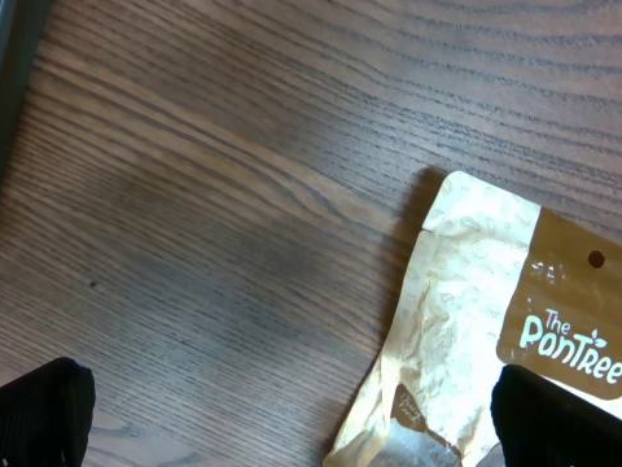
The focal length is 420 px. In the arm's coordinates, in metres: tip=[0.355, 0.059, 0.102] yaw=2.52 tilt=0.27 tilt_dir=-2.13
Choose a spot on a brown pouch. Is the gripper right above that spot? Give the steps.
Brown pouch: pixel (529, 296)
Where the gripper would land: (289, 262)
Error right in the picture ≈ 0.100 m
Error up in the picture ≈ -0.005 m
Picture right, in the arm's axes = (cos(yaw), sin(yaw)) = (cos(2.52), sin(2.52)) = (-0.813, 0.582)
Picture up, in the arm's axes = (-sin(yaw), cos(yaw)) = (-0.582, -0.813)
Move = error right * picture right + error up * picture up = 0.100 * (-0.813, 0.582) + (-0.005) * (-0.582, -0.813) = (-0.078, 0.062) m
Goal = tip + move = (0.355, 0.059) + (-0.078, 0.062) = (0.277, 0.121) m
Length of the move = sqrt((-0.078)^2 + 0.062^2) = 0.100 m
Lined up (within 0.02 m)? 0.100 >= 0.02, so no
